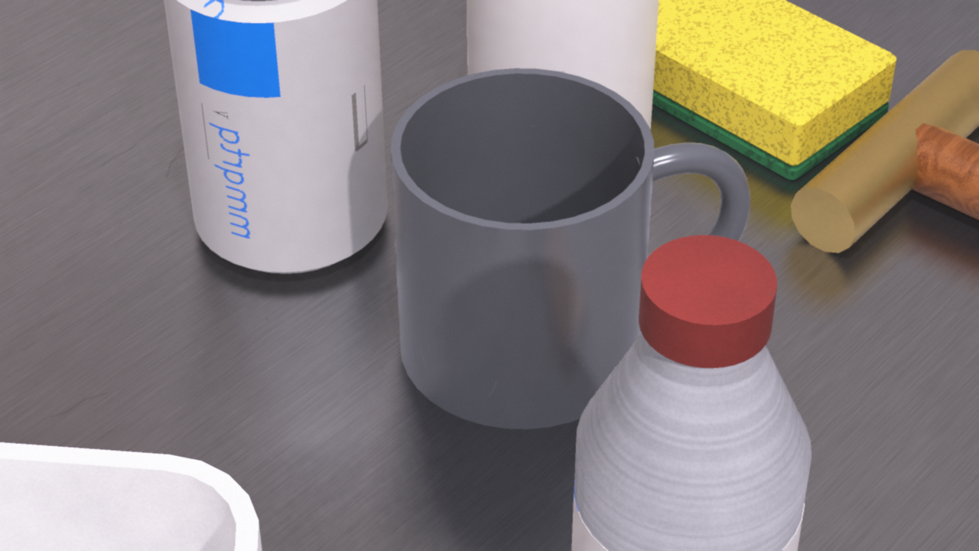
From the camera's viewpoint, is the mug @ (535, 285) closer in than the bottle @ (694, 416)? no
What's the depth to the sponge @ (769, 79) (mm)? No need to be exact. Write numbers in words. seven hundred twenty-nine millimetres
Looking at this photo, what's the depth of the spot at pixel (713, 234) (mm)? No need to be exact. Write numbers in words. six hundred forty-nine millimetres
